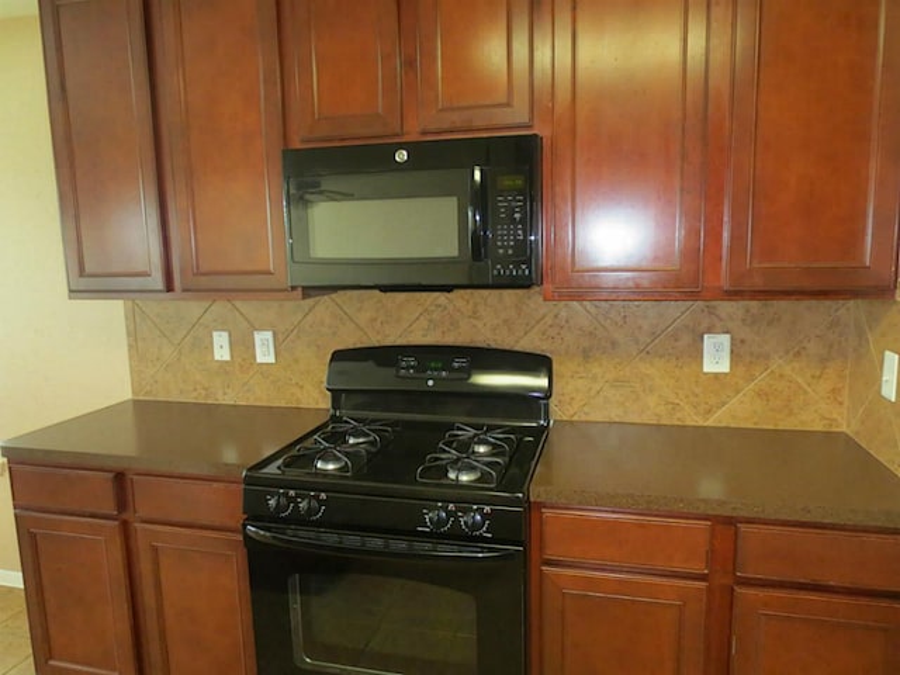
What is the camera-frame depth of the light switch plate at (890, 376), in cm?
157.5
